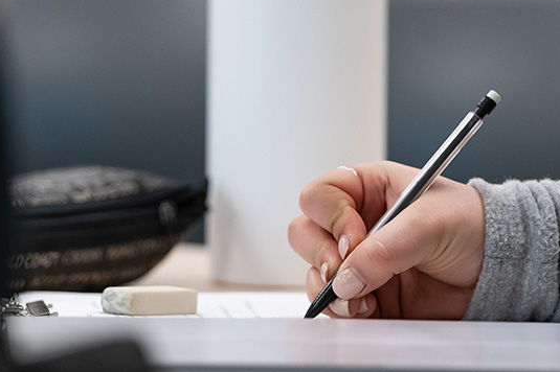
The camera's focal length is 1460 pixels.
- Which is nearer to the camera, would you say: the white eraser at (x=149, y=300) or the notebook?
- The notebook, it seems.
- What is the maximum extent of the white eraser at (x=149, y=300) (cm)?
- Somewhere around 4.7 cm.
- Calculate the distance from the white paper at (x=205, y=305) to the white eraser at (x=149, y=300). Measure in cm.
- 5.4 cm or so.
